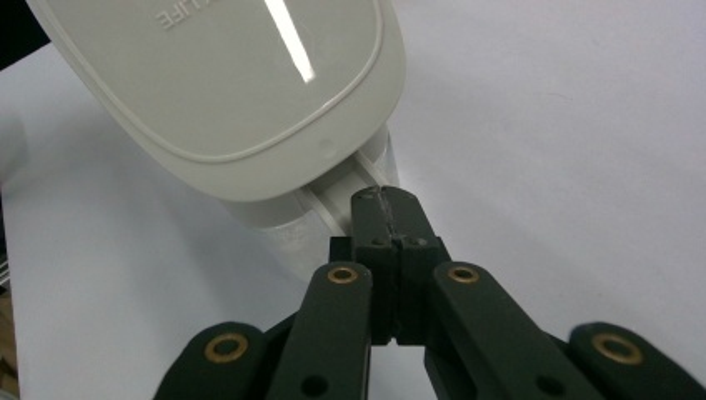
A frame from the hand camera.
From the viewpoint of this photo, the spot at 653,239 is 164 mm away.
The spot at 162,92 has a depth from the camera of 112 mm.
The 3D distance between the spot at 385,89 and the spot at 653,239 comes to 153 mm.
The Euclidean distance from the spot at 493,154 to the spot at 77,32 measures 194 mm.
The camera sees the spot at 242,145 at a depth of 89 mm.
